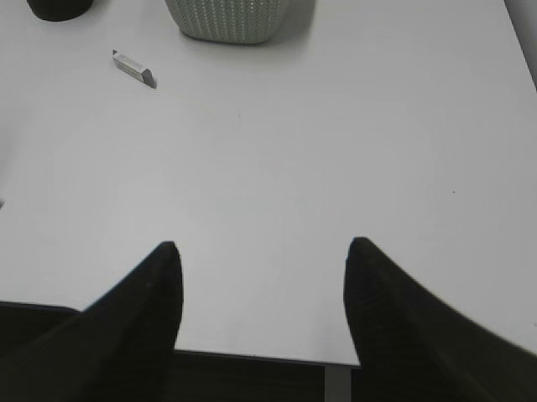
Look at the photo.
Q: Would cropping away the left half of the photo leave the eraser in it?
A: no
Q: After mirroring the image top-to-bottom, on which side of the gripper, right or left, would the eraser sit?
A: left
